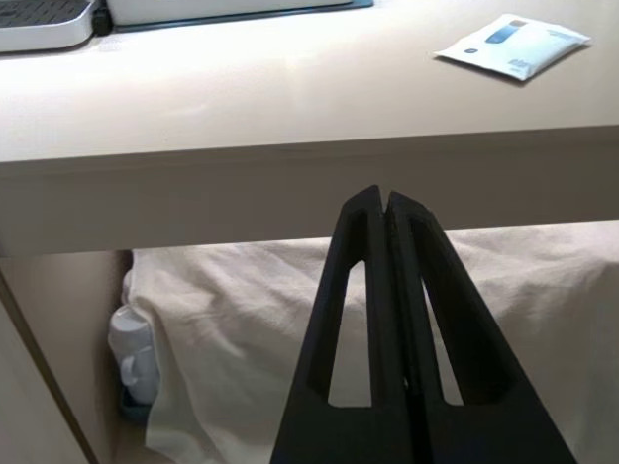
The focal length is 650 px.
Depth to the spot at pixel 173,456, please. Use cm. The depth is 85.0 centimetres.
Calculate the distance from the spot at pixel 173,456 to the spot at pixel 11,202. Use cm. approx 44.6 centimetres
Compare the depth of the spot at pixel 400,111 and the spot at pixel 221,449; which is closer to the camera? I'd say the spot at pixel 400,111.
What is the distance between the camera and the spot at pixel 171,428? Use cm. That's 85.4 centimetres.
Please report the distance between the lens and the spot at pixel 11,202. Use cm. About 55.0 centimetres from the camera.
